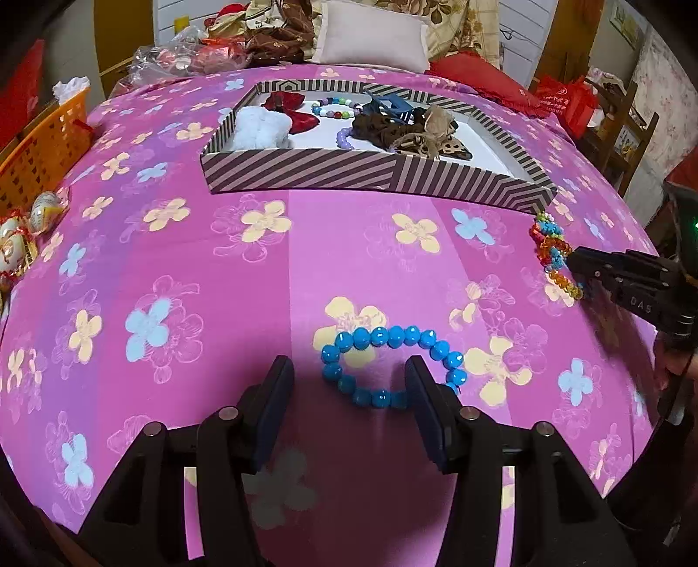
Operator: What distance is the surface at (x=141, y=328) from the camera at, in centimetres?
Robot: approx. 12.4 cm
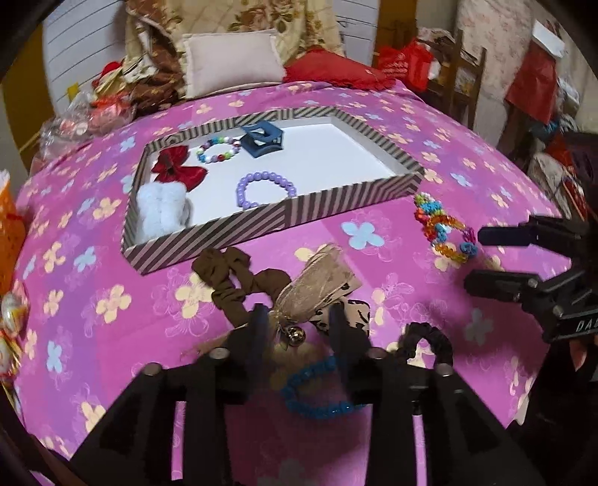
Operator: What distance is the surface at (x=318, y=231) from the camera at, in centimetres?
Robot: approx. 21.5 cm
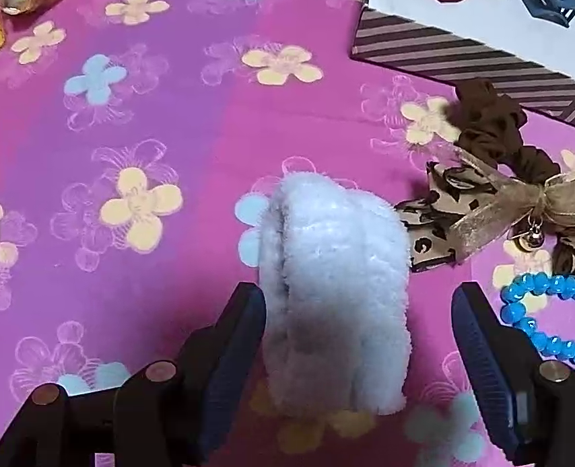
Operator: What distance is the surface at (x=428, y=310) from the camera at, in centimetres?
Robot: approx. 16.5 cm
